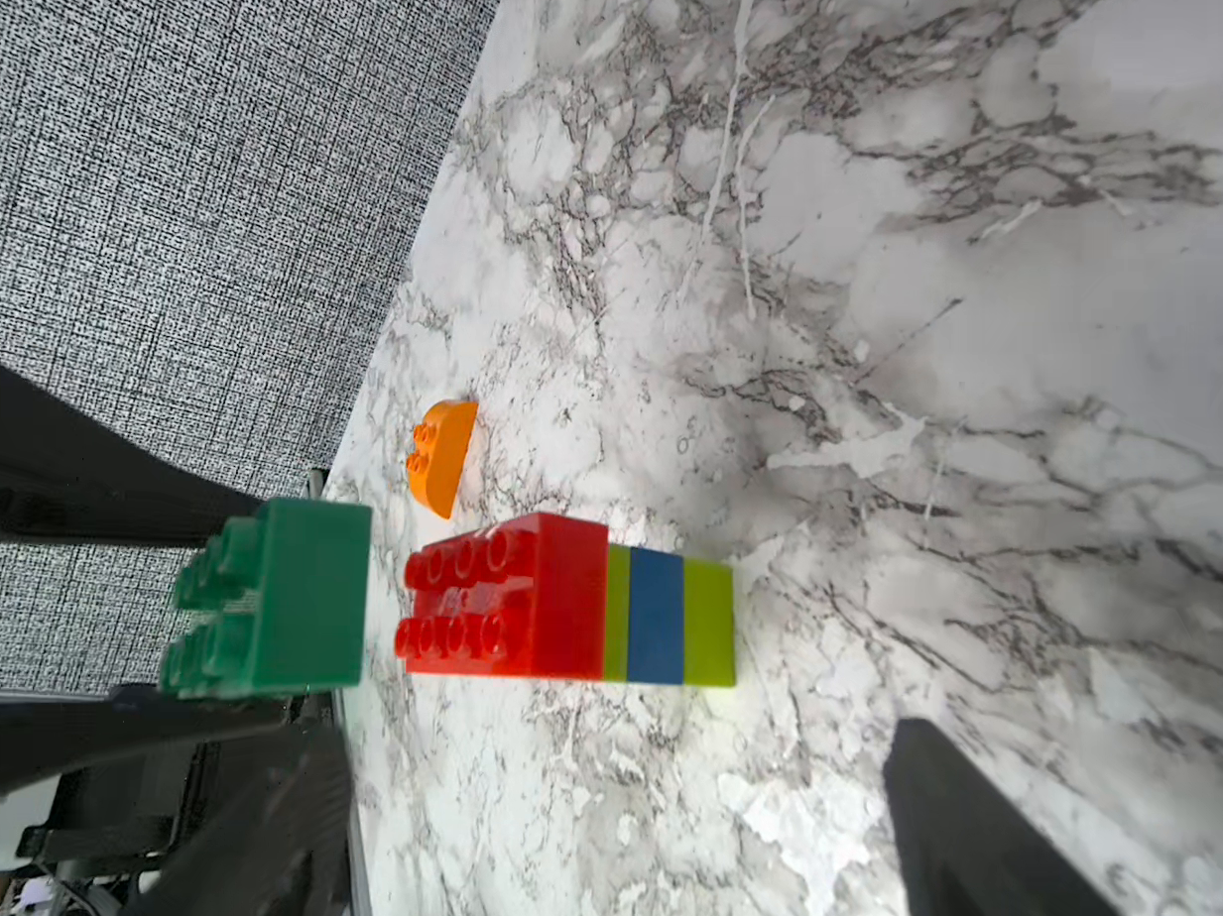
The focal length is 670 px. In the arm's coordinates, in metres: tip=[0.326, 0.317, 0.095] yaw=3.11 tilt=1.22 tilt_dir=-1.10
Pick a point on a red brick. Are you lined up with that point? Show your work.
Red brick: pixel (508, 598)
Where the gripper would land if lowered vertically: (932, 780)
Offset right in the picture ≈ -0.055 m
Offset up in the picture ≈ 0.033 m
Picture right, in the arm's axes = (cos(yaw), sin(yaw)) = (cos(3.11), sin(3.11)) = (-1.000, 0.032)
Picture up, in the arm's axes = (-sin(yaw), cos(yaw)) = (-0.032, -1.000)
Move = offset right · picture right + offset up · picture up = -0.055 · (-1.000, 0.032) + 0.033 · (-0.032, -1.000) = (0.054, -0.035) m
New position = tip + move = (0.326, 0.317) + (0.054, -0.035) = (0.380, 0.282) m
Length of the move = √(0.054² + (-0.035)²) = 0.064 m
Lined up (within 0.02 m)? 0.064 ≥ 0.02, so no
